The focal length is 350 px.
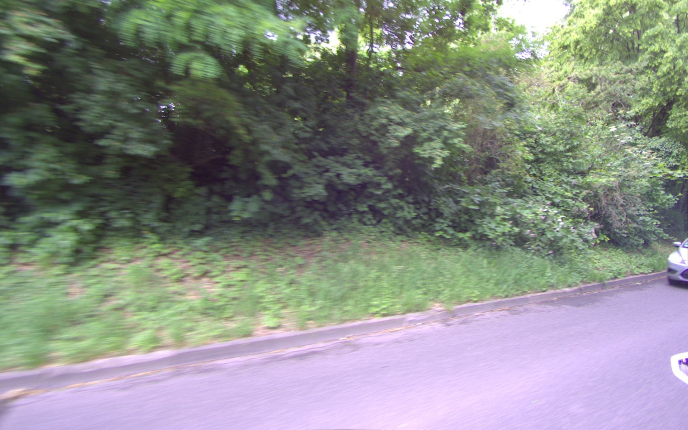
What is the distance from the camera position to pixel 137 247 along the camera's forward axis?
521cm

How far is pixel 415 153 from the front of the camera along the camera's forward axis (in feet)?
23.7

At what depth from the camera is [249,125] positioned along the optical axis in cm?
522

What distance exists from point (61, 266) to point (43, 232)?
0.75m

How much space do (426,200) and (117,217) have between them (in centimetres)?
717

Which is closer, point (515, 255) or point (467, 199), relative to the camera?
point (515, 255)

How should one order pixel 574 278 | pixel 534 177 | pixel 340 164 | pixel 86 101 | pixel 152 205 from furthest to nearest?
pixel 534 177 → pixel 574 278 → pixel 340 164 → pixel 152 205 → pixel 86 101

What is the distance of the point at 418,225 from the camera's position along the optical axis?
8.51 meters

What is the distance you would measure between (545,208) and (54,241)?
10.3 m

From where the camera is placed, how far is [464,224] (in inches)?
346

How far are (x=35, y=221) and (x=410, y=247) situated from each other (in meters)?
6.21

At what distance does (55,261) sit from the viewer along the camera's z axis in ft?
15.1

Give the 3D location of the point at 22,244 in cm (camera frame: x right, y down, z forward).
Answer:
(-434, 35, 473)

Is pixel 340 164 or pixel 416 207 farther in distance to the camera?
pixel 416 207

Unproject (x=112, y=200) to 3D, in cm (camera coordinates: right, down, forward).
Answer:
(-365, -26, 550)

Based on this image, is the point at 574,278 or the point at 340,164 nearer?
the point at 340,164

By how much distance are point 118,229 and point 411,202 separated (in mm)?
5881

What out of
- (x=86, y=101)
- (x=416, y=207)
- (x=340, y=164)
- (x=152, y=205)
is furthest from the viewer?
(x=416, y=207)

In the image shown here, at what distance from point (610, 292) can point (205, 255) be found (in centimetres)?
818

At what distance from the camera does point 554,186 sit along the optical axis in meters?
9.88

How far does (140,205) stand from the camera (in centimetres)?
560

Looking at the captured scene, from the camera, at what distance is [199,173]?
24.2ft

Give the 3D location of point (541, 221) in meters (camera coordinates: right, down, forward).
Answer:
(4.75, 0.10, 8.58)
